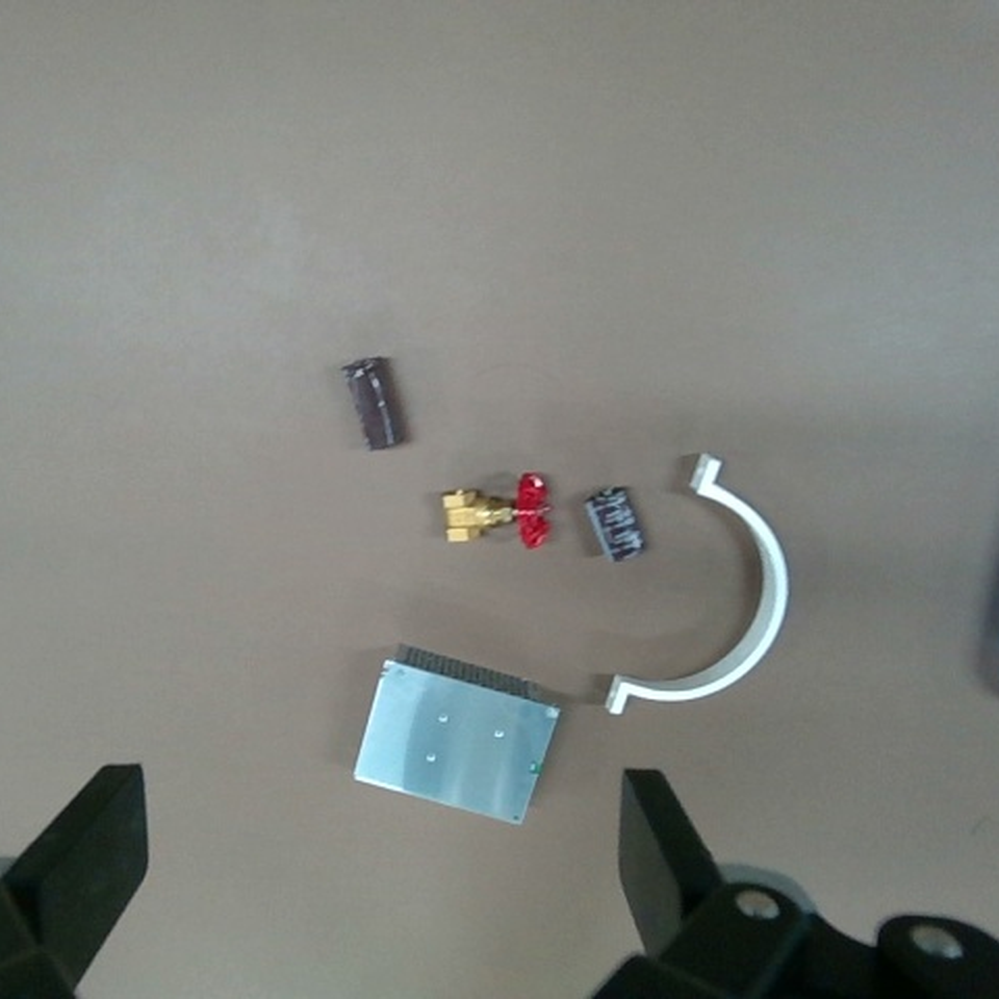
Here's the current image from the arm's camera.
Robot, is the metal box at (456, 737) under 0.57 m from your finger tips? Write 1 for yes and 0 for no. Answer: 1
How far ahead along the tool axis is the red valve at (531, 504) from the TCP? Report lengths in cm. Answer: 38.8
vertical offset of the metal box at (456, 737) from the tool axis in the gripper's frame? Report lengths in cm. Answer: 14.1 down
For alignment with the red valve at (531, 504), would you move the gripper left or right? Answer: right
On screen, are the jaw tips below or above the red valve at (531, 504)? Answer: below
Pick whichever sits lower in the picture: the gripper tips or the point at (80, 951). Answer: the point at (80, 951)
